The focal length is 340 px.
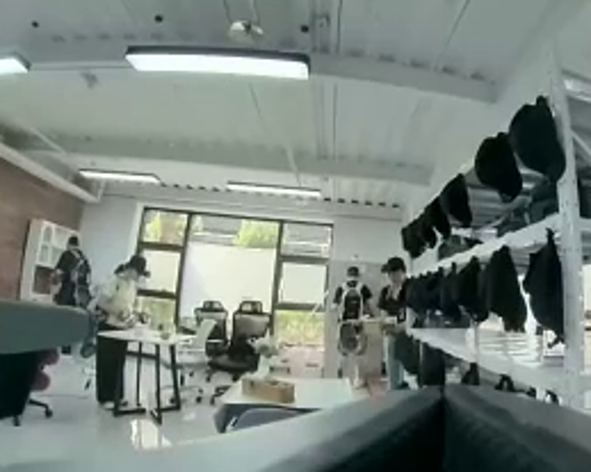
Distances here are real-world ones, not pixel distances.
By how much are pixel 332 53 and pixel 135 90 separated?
195.2 centimetres

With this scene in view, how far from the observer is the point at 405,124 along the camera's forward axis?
3.036m

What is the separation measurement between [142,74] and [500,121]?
295.5cm

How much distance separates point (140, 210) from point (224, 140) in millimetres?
1909

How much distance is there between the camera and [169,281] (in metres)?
4.931

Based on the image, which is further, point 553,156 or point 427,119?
point 427,119

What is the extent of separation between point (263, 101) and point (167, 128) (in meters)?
1.401

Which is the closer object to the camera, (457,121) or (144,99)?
(457,121)

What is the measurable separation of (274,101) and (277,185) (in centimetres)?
141.2

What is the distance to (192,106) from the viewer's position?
3.356m

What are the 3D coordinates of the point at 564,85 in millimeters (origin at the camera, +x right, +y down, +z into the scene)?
(719, -440, 703)

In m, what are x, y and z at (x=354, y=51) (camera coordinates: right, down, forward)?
(0.334, -1.275, 2.202)

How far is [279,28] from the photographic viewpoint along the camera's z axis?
2.137m

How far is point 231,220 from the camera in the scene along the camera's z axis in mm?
4818

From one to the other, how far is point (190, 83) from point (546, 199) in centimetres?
293.5

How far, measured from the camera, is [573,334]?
58.7cm

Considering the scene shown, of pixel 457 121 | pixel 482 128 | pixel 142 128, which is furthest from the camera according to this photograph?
pixel 142 128

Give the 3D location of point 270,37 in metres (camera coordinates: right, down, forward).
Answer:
(-0.245, -1.322, 2.237)

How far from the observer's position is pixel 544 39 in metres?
1.396

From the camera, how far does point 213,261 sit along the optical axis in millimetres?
4794

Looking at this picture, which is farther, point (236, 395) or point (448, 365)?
point (236, 395)

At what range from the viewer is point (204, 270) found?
4.795 m

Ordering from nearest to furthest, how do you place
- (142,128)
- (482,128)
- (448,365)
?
(448,365), (482,128), (142,128)
